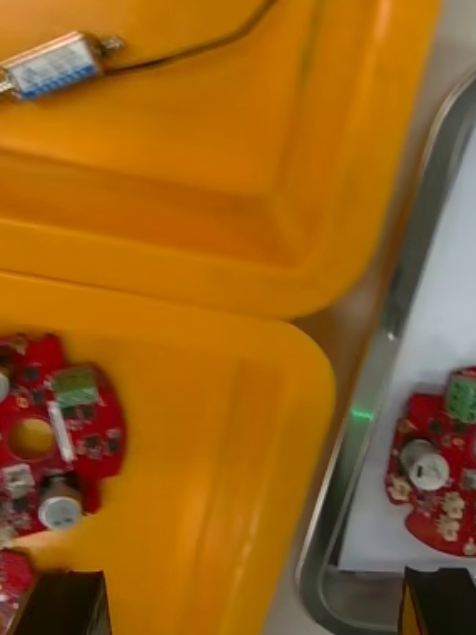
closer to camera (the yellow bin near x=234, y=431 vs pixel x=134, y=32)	Pixel x=134, y=32
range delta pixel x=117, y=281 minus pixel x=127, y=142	-5 cm
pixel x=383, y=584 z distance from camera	31 cm
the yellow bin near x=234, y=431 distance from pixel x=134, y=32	15 cm
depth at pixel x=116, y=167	24 cm
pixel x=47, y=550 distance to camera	30 cm
